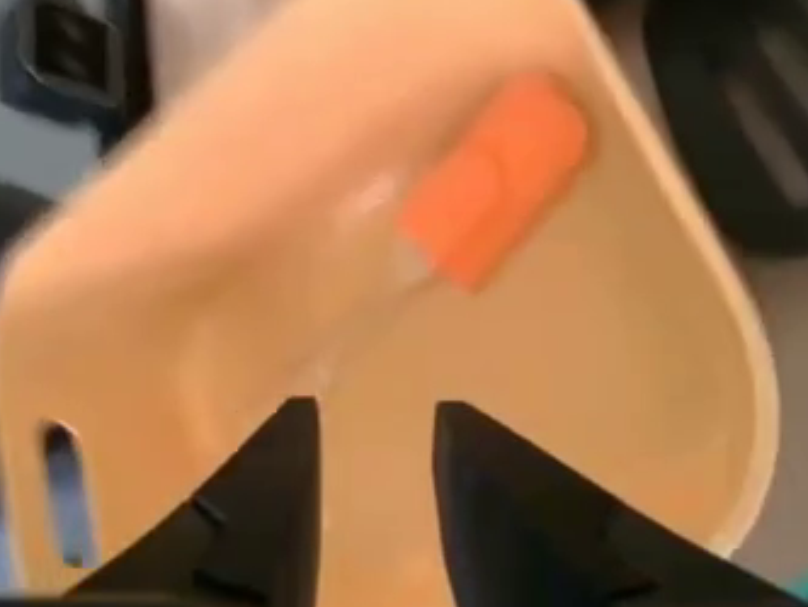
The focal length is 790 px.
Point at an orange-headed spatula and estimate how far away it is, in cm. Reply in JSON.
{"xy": [491, 188], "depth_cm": 22.6}
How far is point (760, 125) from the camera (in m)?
0.18
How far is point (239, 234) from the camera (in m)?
0.28
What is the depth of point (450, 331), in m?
0.24
